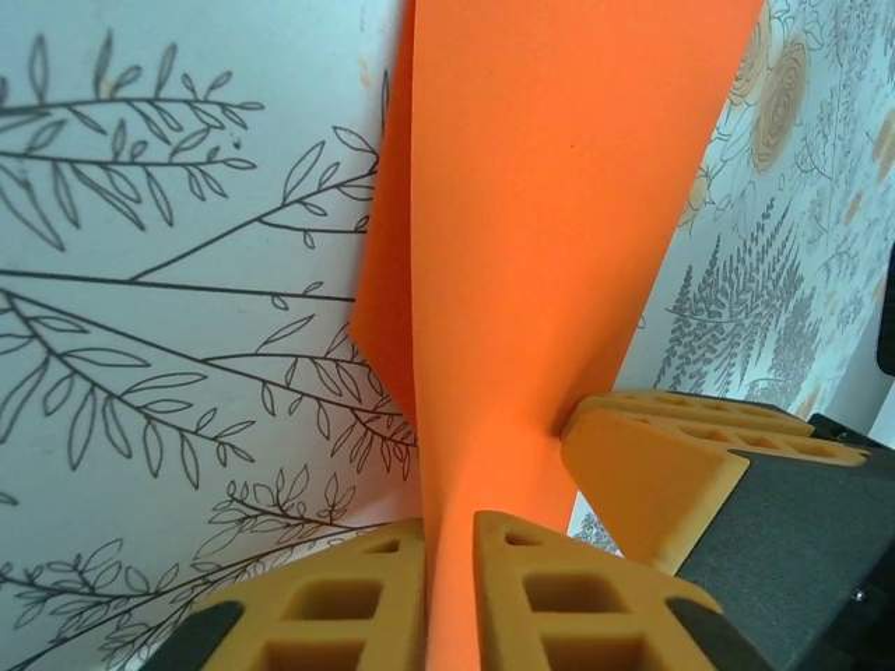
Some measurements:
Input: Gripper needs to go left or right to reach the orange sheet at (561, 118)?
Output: Right
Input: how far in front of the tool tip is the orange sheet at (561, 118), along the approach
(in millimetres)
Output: 39 mm
